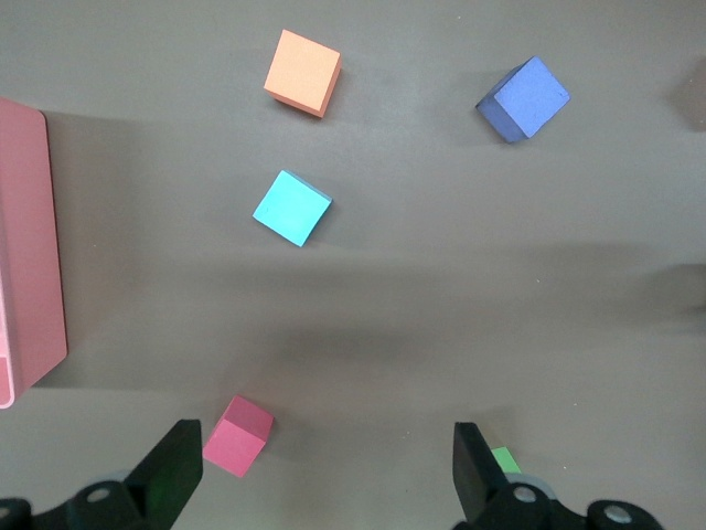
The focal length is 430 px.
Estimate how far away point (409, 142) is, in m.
0.50
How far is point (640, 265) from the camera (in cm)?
54.2
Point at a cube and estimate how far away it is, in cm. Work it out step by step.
Location: (305, 69)
Edges: (290, 104), (315, 44)
Apparent span = sqrt((315 - 290)^2 + (104 - 44)^2) = 65 px
Actual span: about 6.2 cm
Distance = focal length * actual span / apparent span = 430 * 6.2 / 65 = 41.0 cm
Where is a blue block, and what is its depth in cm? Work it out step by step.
Location: (527, 96)
Edges: (503, 79), (545, 123)
Apparent span = sqrt((545 - 503)^2 + (123 - 79)^2) = 61 px
Actual span: about 6.3 cm
Distance = focal length * actual span / apparent span = 430 * 6.3 / 61 = 44.4 cm
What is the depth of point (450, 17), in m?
0.48
